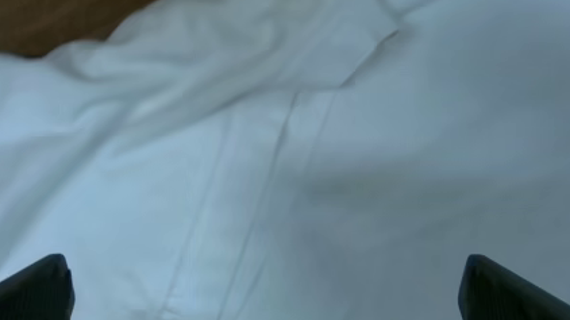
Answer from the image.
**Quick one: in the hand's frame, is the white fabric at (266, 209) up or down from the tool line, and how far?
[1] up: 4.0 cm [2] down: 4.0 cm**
2

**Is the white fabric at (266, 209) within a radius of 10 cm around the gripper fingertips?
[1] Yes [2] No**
1

